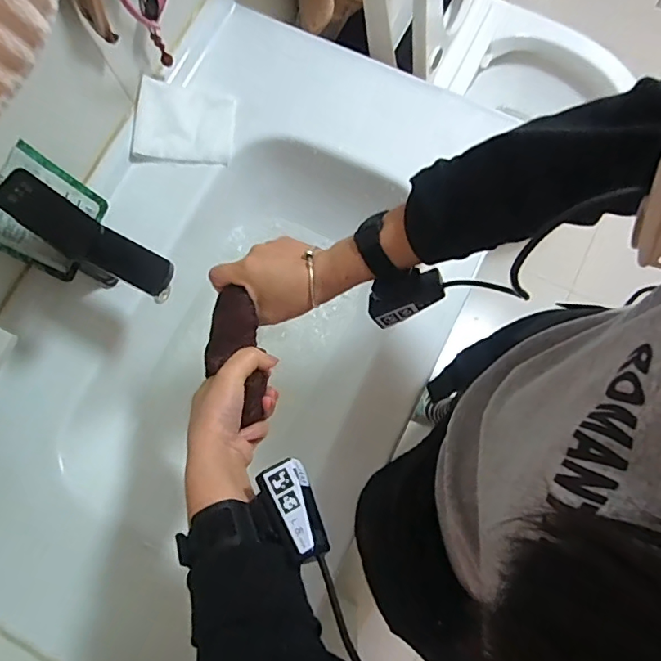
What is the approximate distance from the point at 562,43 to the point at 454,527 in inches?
46.53

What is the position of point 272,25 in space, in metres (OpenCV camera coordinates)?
(-0.078, -0.408, 0.684)

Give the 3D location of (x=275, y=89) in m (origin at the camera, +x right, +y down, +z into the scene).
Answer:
(-0.073, -0.320, 0.678)

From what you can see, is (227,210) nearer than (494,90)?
Yes

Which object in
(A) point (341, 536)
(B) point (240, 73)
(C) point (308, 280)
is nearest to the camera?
(C) point (308, 280)

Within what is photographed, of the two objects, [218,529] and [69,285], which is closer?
[218,529]

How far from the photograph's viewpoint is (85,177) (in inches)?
27.07

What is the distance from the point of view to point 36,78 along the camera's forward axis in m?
0.540

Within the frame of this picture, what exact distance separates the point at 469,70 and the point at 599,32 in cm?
86.2

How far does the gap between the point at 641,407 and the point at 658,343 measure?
0.097ft

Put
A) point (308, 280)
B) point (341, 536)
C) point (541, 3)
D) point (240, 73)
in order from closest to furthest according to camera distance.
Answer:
point (308, 280), point (341, 536), point (240, 73), point (541, 3)

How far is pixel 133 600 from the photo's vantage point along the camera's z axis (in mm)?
541

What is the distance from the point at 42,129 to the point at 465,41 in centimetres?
100.5

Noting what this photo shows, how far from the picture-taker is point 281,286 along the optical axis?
1.535 feet

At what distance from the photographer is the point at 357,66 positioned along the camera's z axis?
674mm

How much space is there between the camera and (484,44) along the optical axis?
1198 mm

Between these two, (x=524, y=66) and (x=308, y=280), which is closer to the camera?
(x=308, y=280)

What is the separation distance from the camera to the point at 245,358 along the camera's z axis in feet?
1.436

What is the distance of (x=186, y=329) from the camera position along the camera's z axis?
0.711m

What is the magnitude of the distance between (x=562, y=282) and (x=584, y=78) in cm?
88.6

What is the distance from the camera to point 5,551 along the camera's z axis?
54.4cm

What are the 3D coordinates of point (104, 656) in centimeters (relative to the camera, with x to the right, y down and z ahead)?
(-22.9, 32.9, 51.6)

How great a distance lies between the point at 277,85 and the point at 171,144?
16.2 cm
